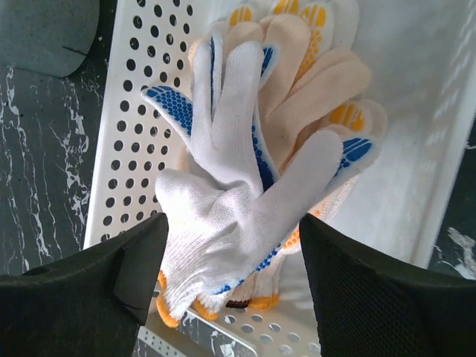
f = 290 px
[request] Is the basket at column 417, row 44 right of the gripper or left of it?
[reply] Right
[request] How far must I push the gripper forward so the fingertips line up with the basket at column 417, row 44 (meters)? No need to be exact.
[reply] 0.10 m
